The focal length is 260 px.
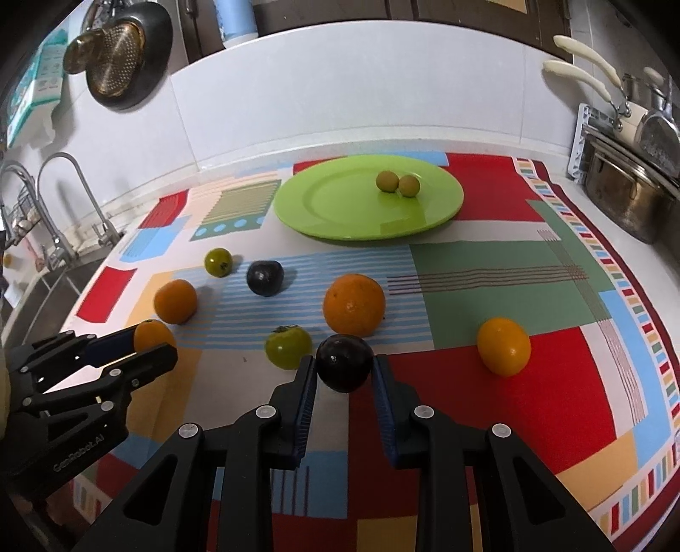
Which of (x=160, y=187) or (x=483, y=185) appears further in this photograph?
(x=160, y=187)

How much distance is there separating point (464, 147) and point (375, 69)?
18.4 cm

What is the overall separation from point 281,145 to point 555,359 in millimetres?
443

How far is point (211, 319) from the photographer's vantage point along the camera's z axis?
0.642 feet

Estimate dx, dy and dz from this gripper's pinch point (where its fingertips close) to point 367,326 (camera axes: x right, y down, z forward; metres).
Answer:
(0.013, -0.017, 0.022)

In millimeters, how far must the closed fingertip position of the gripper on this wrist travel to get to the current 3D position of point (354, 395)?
28

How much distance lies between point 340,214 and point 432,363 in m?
0.184

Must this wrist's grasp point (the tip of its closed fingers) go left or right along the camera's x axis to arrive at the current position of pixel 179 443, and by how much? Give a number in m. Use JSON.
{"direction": "left", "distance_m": 0.049}

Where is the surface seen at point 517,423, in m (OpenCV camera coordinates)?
(0.100, 0.076, 0.113)

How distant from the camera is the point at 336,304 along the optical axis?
15.3 centimetres

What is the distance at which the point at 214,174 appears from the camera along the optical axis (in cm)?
38.4

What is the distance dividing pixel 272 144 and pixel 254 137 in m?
0.033

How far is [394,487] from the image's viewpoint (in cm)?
10.4

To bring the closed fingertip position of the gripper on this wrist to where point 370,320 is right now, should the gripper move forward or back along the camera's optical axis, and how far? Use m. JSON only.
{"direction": "forward", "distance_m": 0.021}

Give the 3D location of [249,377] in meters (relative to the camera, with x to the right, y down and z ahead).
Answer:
(-0.062, 0.056, 0.158)

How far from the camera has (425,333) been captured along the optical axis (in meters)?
0.166

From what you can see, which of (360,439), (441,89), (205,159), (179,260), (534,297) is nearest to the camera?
(360,439)

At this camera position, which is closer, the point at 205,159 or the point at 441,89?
the point at 441,89

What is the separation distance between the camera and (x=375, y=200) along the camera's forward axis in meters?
0.283

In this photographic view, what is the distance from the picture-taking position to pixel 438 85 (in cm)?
28.3

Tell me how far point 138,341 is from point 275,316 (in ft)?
0.339

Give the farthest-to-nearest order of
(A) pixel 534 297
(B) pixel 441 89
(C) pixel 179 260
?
(B) pixel 441 89 > (C) pixel 179 260 > (A) pixel 534 297

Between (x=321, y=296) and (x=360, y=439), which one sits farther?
(x=321, y=296)

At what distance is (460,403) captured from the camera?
13.0cm

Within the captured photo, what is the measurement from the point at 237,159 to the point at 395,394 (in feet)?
1.445

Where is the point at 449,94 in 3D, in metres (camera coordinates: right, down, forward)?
(0.162, -0.302, 0.292)

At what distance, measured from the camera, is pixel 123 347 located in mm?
126
